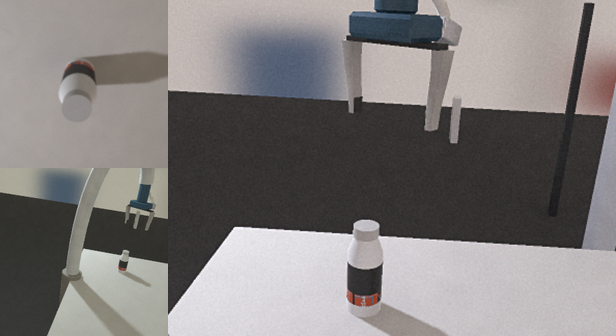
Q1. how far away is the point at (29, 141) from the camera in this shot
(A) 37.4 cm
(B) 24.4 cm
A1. (A)

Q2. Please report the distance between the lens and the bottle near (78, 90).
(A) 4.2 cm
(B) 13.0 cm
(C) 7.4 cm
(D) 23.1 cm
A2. (D)

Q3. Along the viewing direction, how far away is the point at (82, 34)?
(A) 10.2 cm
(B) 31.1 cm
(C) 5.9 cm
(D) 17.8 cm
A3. (B)

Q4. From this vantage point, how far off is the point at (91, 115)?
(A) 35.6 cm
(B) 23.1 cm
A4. (A)

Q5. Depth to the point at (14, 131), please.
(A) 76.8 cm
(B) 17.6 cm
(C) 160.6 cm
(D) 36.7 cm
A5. (D)

